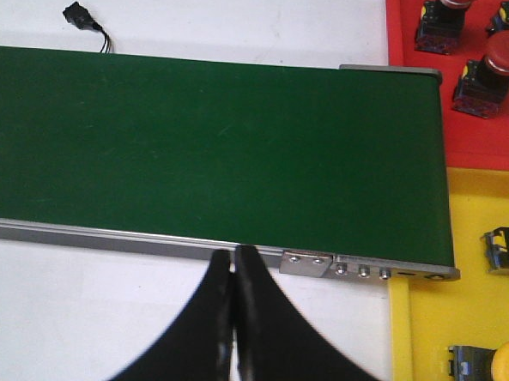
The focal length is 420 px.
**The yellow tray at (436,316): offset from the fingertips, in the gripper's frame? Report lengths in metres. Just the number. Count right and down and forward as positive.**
(+0.150, +0.149, +0.165)

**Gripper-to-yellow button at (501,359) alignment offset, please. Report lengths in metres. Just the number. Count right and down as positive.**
(+0.149, +0.116)

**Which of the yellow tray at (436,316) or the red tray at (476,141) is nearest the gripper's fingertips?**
yellow tray

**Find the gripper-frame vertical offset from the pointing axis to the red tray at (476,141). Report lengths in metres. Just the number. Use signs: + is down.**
+0.042

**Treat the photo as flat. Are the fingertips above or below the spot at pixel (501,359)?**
above

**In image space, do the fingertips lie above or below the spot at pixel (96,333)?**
above

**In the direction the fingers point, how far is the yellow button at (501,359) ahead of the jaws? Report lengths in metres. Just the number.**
0.089

